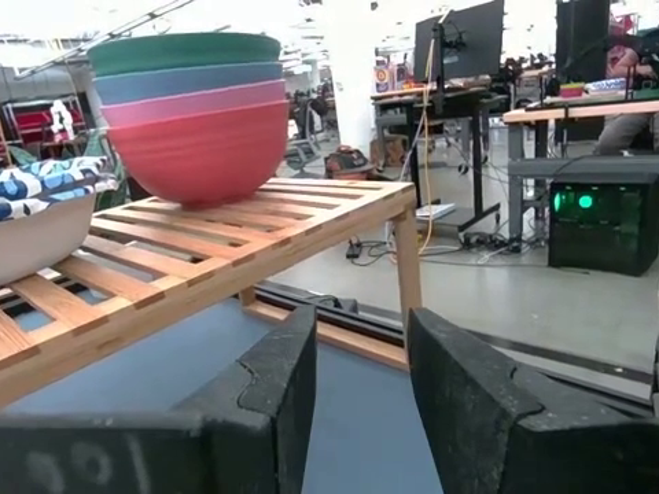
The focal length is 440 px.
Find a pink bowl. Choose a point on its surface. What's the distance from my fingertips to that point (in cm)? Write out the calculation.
Where the fingertips would meet: pixel (366, 325), depth ≈ 10.9 cm
Pink bowl: pixel (173, 107), depth ≈ 28.8 cm
Forward = object depth - fingertip depth = 28.8 - 10.9 = 17.9 cm
Right of the fingertips ≈ -11.0 cm
Down from the fingertips ≈ -11.3 cm
Distance = sqrt(forward^2 + right^2 + down^2) = sqrt(17.9^2 + (-11.0)^2 + (-11.3)^2) = 23.9 cm
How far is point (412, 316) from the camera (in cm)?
10.3
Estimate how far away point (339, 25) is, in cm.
326.0
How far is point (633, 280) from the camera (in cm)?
199.8
